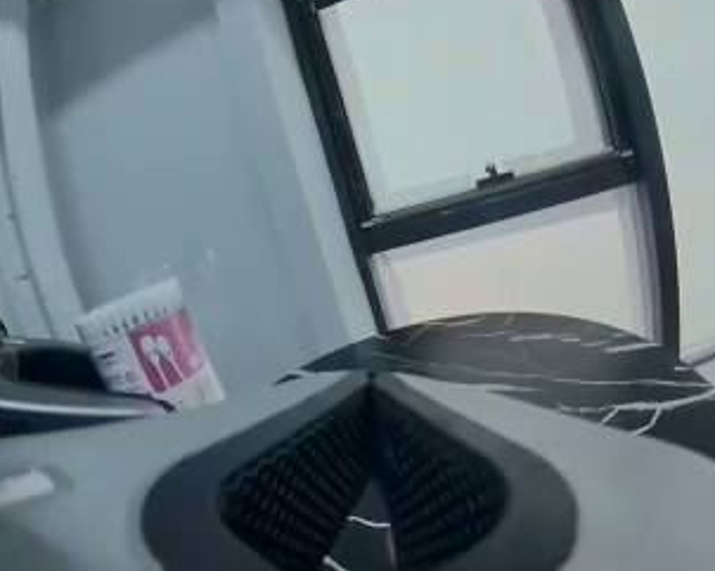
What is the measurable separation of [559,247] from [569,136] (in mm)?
349

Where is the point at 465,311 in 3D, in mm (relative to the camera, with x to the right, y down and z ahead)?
(347, 92, 1152)

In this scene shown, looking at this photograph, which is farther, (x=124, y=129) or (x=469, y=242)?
(x=469, y=242)

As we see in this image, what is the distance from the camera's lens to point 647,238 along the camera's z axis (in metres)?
0.912

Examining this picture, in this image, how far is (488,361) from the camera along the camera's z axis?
61.9 centimetres

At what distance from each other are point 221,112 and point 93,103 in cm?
43.7

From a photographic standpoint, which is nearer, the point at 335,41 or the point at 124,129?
the point at 124,129

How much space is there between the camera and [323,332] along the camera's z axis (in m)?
0.858

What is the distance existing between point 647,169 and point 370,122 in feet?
2.758

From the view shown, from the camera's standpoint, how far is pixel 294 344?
894 millimetres

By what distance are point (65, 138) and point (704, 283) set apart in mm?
2103

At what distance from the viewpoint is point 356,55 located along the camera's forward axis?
36.40 inches

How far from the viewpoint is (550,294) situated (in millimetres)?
1082

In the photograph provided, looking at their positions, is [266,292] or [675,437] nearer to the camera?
[675,437]

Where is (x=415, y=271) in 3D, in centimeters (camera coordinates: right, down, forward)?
(18.2, -4.2, 112.5)

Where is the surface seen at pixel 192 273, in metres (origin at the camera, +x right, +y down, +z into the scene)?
(-0.419, -0.018, 0.882)

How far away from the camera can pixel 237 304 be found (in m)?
0.886

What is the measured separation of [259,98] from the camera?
2.264 feet

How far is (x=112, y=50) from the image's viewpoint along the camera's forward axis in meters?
0.718

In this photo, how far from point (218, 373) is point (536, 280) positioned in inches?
38.49

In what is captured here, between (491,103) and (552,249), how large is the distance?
496 millimetres
